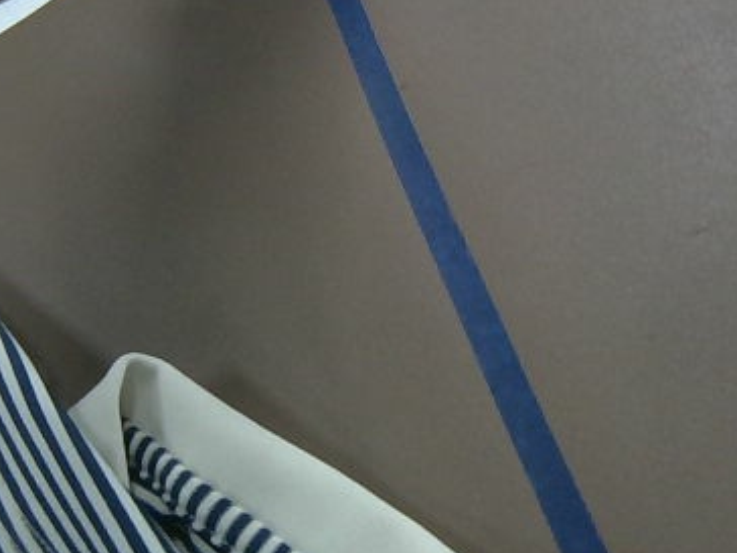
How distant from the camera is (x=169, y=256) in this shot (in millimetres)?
295

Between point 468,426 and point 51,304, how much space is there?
14.5cm

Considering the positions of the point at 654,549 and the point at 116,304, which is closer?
the point at 654,549

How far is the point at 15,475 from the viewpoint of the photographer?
0.266 metres

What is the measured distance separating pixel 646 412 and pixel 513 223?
2.47 inches

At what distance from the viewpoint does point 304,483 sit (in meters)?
0.242

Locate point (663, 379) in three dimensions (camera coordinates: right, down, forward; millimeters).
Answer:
(72, 25, 225)

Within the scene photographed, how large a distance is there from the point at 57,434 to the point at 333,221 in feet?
0.314

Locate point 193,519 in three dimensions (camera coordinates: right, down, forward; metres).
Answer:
(-0.045, 0.062, 0.247)

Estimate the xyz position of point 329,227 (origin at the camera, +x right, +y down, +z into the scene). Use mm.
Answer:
(-12, -14, 276)

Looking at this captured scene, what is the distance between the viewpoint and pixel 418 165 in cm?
27.3

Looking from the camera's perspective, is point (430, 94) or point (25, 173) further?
point (25, 173)

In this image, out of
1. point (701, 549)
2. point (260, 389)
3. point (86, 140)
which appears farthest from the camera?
point (86, 140)

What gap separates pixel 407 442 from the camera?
24.5 cm

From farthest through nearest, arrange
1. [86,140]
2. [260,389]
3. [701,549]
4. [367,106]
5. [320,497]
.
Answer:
[86,140] → [367,106] → [260,389] → [320,497] → [701,549]

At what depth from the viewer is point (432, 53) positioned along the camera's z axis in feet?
0.937

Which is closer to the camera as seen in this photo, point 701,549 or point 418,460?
point 701,549

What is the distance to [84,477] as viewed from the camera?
255 millimetres

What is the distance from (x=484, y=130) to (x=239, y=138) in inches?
3.20

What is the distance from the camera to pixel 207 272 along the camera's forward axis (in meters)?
0.287

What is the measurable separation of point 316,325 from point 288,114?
0.073 meters

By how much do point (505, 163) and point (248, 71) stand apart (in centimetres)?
9.8

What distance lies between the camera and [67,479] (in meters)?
0.257
